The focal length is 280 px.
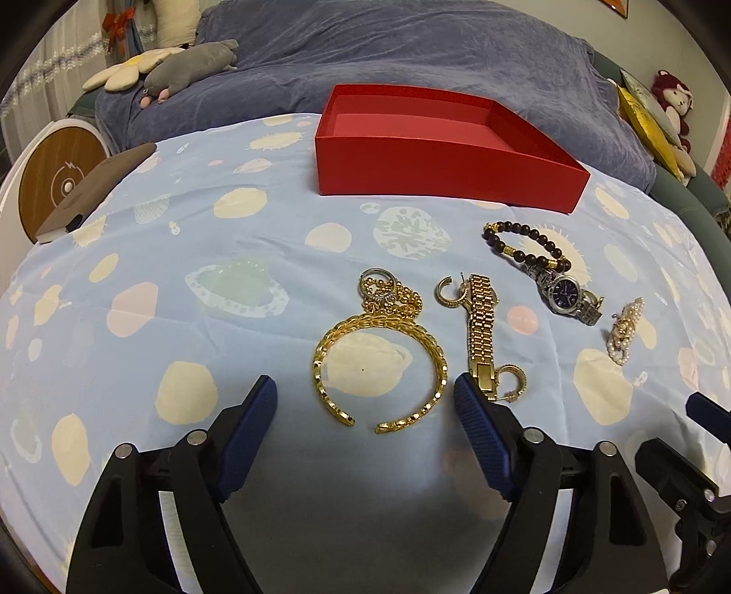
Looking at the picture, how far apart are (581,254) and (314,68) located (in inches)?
38.31

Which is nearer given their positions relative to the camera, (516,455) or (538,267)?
(516,455)

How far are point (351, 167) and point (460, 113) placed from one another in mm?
285

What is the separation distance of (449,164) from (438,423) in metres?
0.174

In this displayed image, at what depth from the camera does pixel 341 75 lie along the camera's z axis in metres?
0.605

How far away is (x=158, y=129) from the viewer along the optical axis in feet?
2.047

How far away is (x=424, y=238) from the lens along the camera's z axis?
0.179 m

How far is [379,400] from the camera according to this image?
11.7cm

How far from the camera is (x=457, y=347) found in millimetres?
134

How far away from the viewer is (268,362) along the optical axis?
4.91 inches

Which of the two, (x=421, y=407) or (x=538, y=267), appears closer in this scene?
(x=421, y=407)

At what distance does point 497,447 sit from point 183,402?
132 millimetres

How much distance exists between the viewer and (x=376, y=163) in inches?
7.20

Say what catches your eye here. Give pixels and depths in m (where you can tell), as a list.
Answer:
- spotted cloth (183,283): 0.150 m
- gold strap (482,329): 0.139 m
- red box (439,151): 0.175 m
- gold bangle (379,366)

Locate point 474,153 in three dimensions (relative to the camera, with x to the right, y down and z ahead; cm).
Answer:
(7.9, -11.2, 17.4)

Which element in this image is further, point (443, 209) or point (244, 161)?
point (244, 161)

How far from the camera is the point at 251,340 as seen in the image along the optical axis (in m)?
0.131

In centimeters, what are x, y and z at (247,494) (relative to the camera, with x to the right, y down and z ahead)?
(-4.9, 7.6, 8.9)
